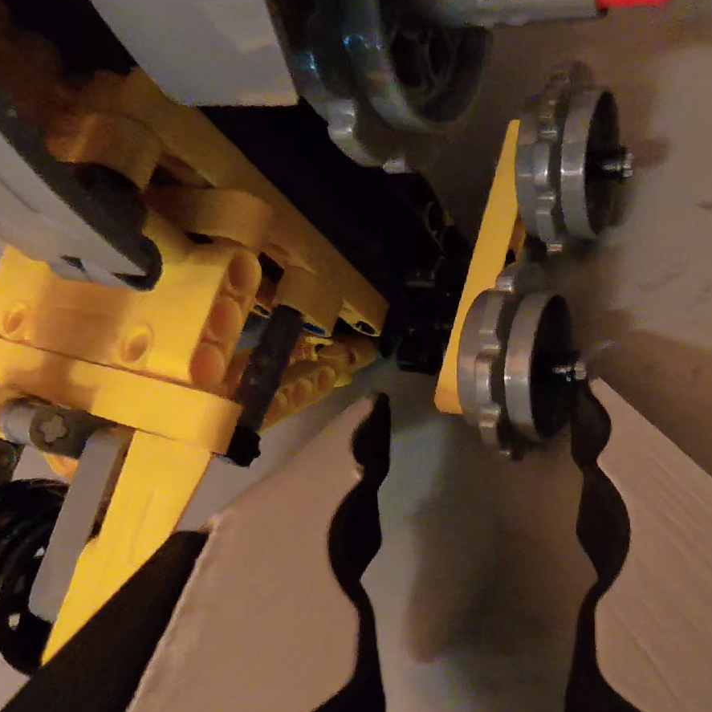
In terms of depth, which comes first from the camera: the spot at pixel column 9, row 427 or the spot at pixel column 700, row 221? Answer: spot at pixel column 9, row 427
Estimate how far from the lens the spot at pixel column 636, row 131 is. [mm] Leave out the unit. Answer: 167
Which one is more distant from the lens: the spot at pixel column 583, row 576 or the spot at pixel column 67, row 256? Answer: spot at pixel column 583, row 576
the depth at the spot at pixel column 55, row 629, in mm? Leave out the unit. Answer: 99
